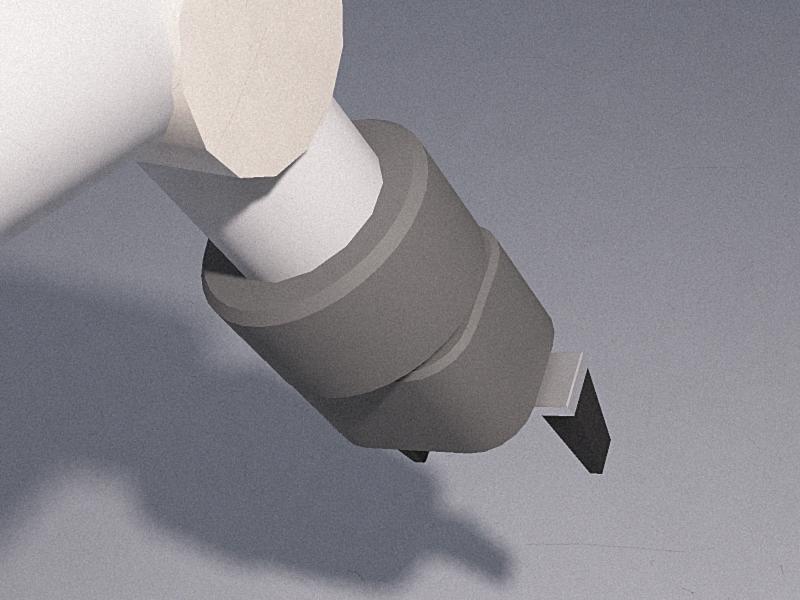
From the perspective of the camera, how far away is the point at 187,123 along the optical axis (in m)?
0.233

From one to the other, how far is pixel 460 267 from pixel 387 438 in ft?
0.236

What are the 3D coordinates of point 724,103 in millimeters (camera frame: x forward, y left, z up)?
(1171, -341, 207)

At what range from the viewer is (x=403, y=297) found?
0.962 feet

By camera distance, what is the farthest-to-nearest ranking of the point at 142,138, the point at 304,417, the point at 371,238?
1. the point at 304,417
2. the point at 371,238
3. the point at 142,138

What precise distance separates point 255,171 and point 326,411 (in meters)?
0.115

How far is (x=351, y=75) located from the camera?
1334mm

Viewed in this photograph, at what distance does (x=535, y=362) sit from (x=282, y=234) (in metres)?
0.098

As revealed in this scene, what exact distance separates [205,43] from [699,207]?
826 mm

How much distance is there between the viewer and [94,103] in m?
0.196

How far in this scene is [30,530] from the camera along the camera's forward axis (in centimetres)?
73.0

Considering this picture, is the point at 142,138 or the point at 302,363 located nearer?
the point at 142,138

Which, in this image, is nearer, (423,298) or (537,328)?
(423,298)

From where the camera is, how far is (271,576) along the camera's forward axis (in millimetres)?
677

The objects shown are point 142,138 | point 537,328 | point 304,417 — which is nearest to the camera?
point 142,138

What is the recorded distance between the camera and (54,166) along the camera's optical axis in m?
0.188

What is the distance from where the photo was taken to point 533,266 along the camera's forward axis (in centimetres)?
94.1

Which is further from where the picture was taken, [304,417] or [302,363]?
[304,417]

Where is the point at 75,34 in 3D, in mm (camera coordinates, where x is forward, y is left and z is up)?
(194, 56, 46)

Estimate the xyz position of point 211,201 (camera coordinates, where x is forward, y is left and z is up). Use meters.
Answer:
(0.275, 0.047, 0.024)

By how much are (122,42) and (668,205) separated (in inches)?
33.47

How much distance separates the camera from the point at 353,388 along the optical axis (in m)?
0.310

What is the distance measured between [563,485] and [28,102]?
58.4 cm
